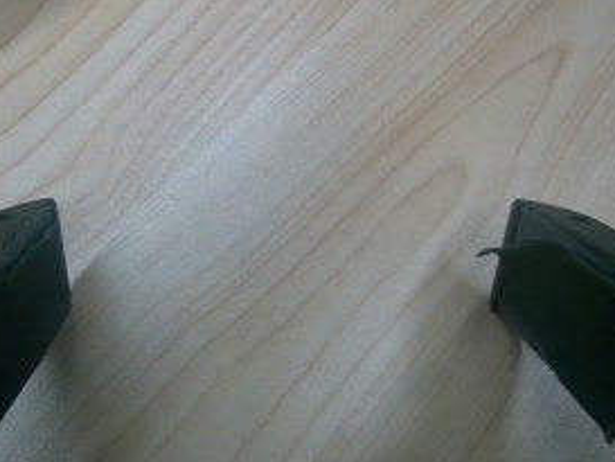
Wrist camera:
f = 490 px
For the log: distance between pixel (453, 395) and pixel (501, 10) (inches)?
4 in
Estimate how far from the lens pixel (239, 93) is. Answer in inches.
5 in
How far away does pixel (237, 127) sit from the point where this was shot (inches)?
5 in
